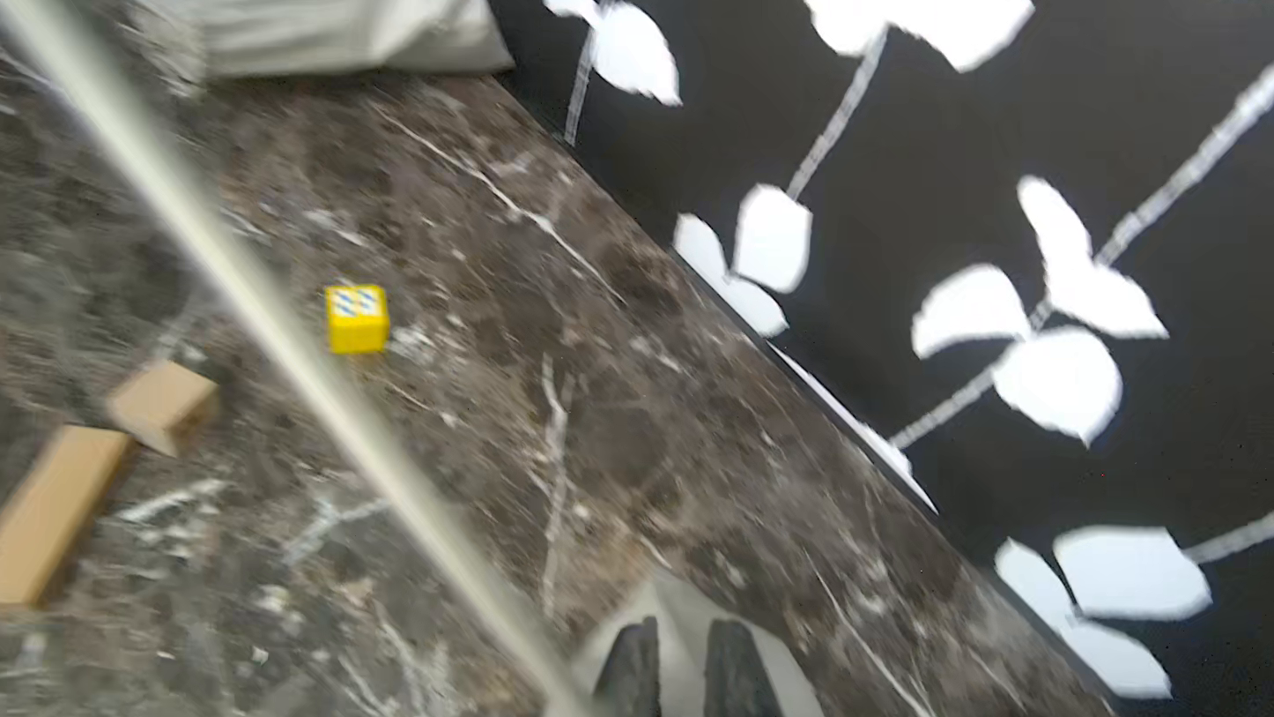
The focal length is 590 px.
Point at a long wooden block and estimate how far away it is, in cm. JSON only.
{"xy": [46, 515], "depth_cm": 26.1}
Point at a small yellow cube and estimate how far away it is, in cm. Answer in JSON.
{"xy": [358, 312], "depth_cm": 36.3}
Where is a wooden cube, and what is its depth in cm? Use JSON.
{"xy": [164, 405], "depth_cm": 29.2}
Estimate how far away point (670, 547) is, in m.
0.383
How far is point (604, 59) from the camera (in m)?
0.574
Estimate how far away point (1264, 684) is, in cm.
41.4
